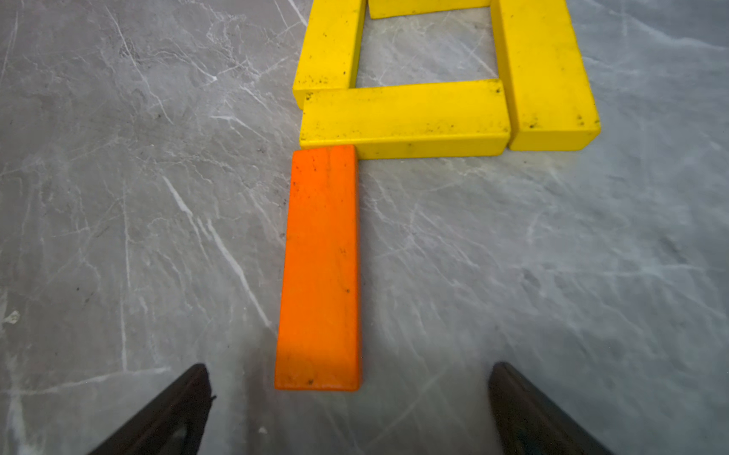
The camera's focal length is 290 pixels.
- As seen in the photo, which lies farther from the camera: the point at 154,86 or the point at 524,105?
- the point at 154,86
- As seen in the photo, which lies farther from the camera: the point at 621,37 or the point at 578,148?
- the point at 621,37
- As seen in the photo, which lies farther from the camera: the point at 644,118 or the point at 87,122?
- the point at 87,122
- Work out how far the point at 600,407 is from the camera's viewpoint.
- 99 mm
